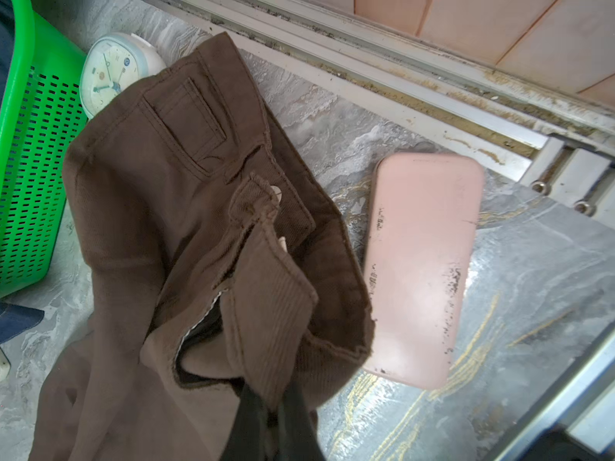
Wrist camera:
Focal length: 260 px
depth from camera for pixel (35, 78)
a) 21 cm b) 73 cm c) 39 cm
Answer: a)
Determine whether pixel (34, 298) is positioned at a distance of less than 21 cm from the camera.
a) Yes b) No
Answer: b)
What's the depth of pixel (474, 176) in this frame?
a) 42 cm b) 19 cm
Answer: b)
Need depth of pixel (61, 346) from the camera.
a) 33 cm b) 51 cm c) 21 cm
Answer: a)
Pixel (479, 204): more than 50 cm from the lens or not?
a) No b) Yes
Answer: a)
